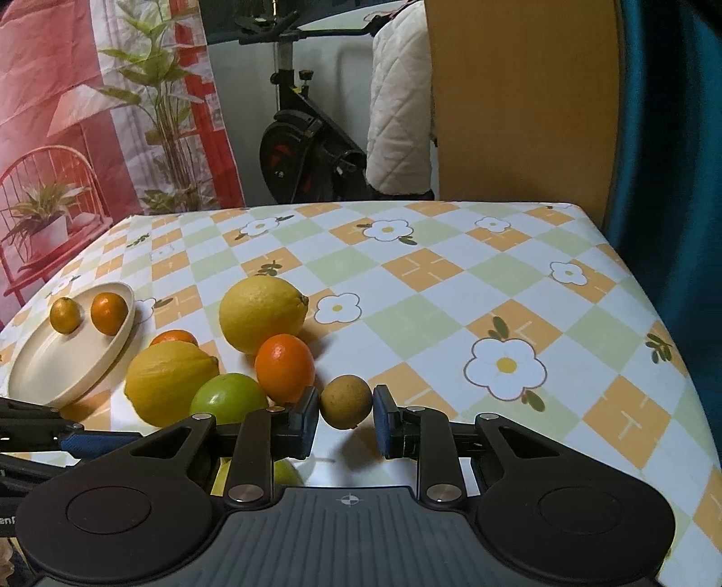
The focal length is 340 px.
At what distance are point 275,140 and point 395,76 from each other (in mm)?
811

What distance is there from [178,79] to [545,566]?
129.5 cm

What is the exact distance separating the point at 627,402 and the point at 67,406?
0.458 m

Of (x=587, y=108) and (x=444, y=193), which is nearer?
(x=587, y=108)

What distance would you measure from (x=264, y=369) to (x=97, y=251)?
1.890ft

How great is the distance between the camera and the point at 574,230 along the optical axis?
0.331m

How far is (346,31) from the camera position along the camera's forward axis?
0.942 m

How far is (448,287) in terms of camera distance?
278 millimetres

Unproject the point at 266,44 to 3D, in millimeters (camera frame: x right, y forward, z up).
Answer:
(-395, 1210, 1325)

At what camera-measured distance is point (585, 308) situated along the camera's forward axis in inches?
9.11

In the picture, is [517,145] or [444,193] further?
[444,193]

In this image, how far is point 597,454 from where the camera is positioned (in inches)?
5.60

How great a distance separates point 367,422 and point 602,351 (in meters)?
0.181

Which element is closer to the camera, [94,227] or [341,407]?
[341,407]

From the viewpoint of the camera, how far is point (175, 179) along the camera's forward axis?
3.262ft

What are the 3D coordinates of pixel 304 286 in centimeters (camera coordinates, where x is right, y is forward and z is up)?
(-4.0, 31.2, 2.8)

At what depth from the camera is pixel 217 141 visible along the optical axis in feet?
3.400

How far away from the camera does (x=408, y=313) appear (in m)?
0.262

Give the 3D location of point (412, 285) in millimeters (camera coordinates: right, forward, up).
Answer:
(56, 289, 27)

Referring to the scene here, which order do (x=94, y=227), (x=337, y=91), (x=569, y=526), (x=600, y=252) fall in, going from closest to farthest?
(x=569, y=526) → (x=600, y=252) → (x=94, y=227) → (x=337, y=91)

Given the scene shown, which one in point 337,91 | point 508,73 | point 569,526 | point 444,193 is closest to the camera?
point 569,526

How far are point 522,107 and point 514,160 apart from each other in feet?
0.300

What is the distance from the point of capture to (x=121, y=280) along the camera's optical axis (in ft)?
1.308
